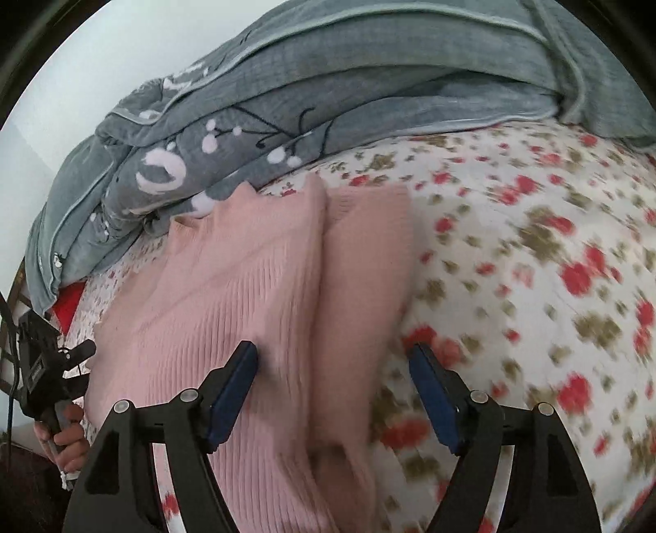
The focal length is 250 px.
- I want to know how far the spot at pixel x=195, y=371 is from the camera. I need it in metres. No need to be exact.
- 0.12 m.
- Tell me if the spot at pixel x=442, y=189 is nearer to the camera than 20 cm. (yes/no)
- Yes.
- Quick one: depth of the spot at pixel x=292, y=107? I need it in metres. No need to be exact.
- 0.19 m.
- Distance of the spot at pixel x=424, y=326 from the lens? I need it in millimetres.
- 115 mm.
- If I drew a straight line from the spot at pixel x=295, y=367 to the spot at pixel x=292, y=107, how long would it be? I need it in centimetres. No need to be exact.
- 21 cm.
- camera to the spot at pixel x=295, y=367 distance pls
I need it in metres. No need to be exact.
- 0.10 m.
